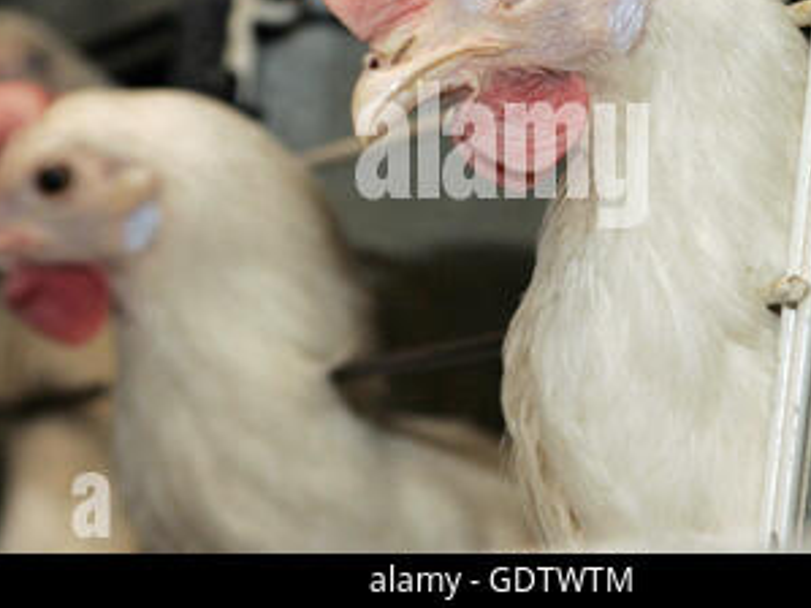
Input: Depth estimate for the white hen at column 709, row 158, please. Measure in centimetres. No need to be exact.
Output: ~74 cm.
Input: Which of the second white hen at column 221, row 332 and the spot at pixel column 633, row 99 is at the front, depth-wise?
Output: The spot at pixel column 633, row 99.
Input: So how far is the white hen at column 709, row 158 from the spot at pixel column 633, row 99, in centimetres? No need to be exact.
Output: ~2 cm.
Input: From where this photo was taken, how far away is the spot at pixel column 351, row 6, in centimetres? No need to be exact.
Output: ~75 cm.
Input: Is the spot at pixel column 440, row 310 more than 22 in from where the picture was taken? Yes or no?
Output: Yes.
